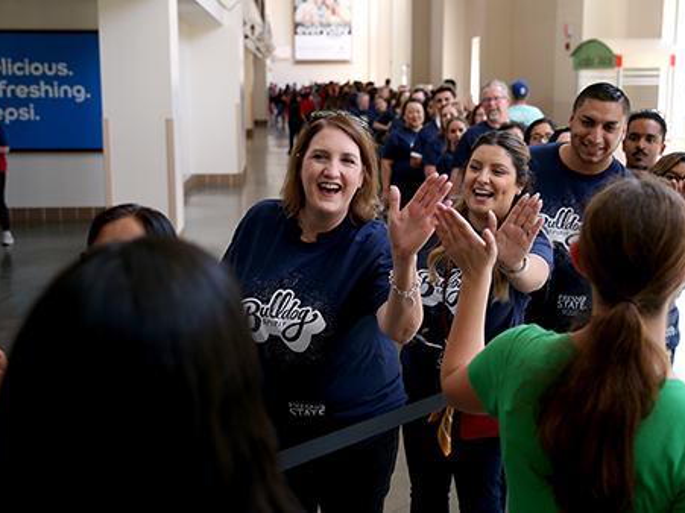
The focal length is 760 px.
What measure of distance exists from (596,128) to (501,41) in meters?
14.8

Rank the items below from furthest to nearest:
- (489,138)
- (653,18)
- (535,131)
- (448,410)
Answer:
1. (653,18)
2. (535,131)
3. (489,138)
4. (448,410)

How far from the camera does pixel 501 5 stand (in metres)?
17.1

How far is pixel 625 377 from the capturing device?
1227 millimetres

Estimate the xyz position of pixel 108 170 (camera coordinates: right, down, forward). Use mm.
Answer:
(-2529, -928, 8260)

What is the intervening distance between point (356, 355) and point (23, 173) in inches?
359

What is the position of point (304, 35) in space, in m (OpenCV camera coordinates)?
(-2.36, -13.71, 47.38)

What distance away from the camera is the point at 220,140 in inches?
570

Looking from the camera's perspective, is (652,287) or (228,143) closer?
(652,287)

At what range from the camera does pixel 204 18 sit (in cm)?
1261

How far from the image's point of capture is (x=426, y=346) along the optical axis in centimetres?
266

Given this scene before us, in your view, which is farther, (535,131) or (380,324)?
(535,131)

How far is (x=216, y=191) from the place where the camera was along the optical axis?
13784mm

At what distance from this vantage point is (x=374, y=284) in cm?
212

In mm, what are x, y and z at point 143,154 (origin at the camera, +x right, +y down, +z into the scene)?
(-2158, -1112, 8283)

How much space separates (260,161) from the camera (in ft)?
62.5

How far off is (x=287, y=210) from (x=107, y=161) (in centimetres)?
642

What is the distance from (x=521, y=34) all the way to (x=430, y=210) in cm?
1568

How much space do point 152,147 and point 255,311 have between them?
6521mm

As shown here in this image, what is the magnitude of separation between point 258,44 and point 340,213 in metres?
26.4

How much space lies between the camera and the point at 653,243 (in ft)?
4.10

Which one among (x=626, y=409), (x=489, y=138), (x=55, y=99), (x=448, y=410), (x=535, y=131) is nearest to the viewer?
(x=626, y=409)

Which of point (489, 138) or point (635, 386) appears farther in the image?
point (489, 138)
